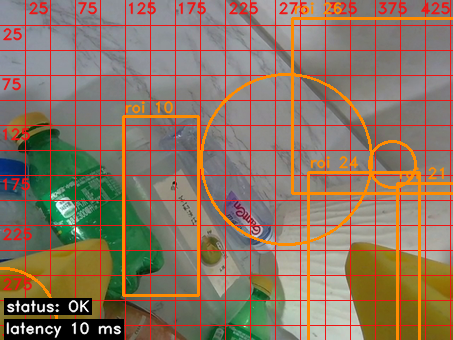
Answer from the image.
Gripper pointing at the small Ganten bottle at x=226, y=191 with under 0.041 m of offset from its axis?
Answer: no
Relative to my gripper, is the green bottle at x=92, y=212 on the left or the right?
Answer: left
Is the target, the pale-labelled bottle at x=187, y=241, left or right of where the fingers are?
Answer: left
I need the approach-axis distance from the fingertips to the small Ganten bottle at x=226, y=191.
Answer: around 0.179 m
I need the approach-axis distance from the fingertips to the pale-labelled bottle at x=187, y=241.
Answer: around 0.117 m
